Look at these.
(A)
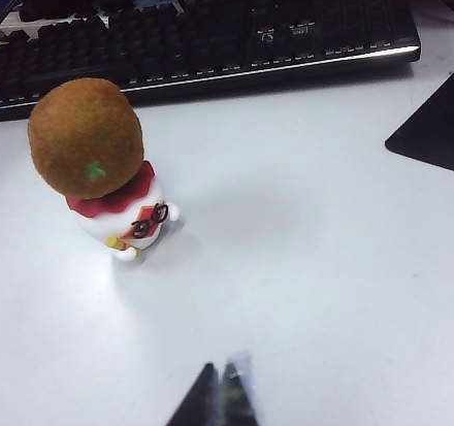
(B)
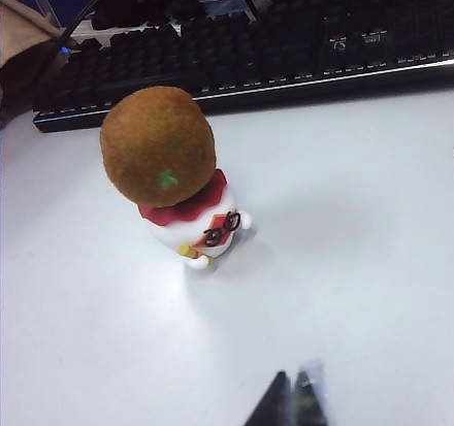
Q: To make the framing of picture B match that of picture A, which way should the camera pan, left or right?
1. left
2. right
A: 2
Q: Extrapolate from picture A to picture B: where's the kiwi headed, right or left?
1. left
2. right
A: 2
